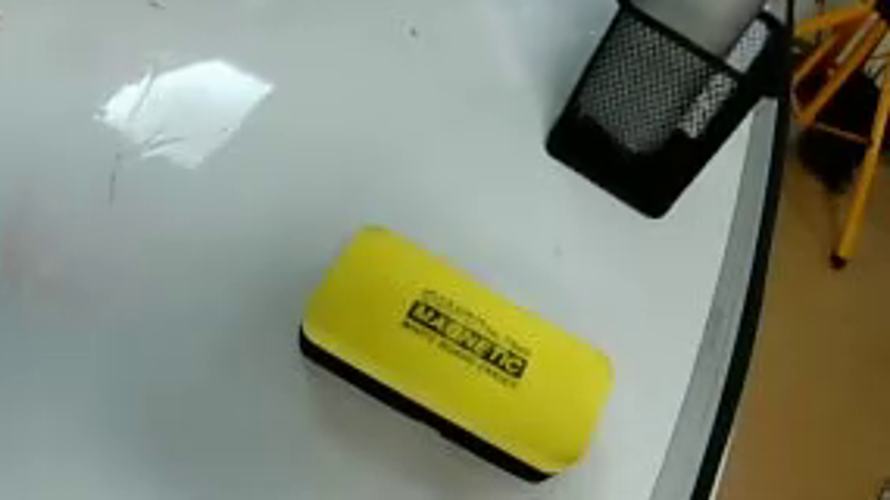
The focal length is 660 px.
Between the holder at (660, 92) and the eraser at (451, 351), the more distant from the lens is the holder.
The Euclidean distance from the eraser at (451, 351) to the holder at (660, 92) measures 5.8 in.
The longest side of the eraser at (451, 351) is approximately 4.3 in.
